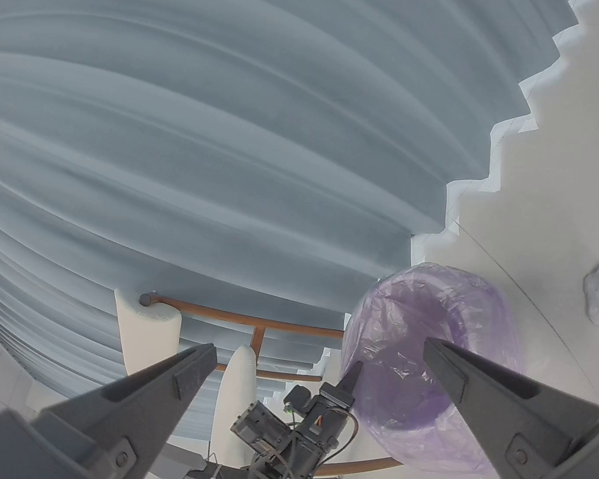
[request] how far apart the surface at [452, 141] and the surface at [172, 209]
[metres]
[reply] 0.700
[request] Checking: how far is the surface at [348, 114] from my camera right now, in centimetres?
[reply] 43.2
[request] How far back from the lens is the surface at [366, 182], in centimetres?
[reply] 45.1
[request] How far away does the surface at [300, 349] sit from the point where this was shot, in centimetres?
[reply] 85.3
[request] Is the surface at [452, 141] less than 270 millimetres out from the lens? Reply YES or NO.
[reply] NO
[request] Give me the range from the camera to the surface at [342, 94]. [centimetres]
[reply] 40.2
